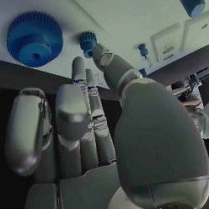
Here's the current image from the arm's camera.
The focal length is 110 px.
Q: Is the small blue peg at (87, 41) small enough across to fit a 5 centimetres opening? Reply YES or NO.
A: YES.
Q: Which one is closer to the lens, the small blue peg at (87, 41) or the blue gear at (34, 36), in this image?
A: blue gear
